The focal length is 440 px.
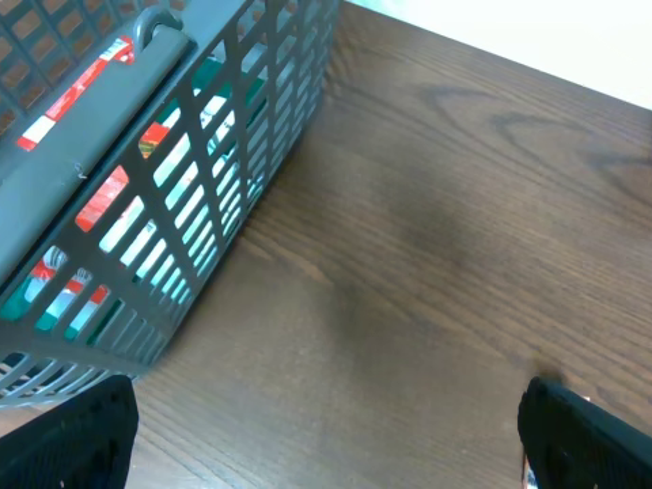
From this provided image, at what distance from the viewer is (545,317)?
397 millimetres

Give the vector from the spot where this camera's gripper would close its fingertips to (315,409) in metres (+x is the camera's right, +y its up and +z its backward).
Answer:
(-0.007, -0.099, -0.260)

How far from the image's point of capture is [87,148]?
11.8 centimetres

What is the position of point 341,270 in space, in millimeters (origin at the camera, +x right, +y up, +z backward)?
(14, -24, -404)

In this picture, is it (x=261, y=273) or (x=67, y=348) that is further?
(x=261, y=273)

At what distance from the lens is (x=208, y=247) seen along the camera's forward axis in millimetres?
305

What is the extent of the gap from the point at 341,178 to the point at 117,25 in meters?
0.280

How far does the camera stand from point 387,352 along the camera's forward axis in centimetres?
37.7

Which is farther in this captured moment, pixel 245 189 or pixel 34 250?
pixel 245 189

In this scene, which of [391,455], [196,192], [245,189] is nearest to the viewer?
[196,192]

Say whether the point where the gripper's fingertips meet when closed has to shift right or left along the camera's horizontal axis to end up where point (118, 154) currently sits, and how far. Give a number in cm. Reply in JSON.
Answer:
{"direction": "left", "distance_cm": 5.9}

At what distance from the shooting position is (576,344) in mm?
389

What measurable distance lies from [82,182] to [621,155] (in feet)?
1.748

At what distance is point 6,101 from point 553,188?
522 mm

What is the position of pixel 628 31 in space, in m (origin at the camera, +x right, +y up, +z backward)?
(0.310, 0.218, -0.449)

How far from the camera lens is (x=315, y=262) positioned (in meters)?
0.406

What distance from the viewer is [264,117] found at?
0.925 feet

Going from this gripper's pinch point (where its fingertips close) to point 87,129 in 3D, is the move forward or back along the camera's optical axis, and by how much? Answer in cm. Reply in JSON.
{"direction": "forward", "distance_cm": 2.5}

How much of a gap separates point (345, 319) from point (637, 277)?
284 millimetres

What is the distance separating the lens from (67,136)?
0.387 feet

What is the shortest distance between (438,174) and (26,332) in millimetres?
385

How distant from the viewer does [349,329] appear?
38.3 centimetres

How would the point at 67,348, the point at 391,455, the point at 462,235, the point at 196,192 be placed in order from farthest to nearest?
the point at 462,235, the point at 391,455, the point at 196,192, the point at 67,348

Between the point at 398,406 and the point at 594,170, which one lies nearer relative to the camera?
the point at 398,406

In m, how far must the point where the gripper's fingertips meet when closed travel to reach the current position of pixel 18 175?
0.094

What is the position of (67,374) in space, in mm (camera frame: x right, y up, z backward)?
(-124, -62, -210)

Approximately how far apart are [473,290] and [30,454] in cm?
38.4
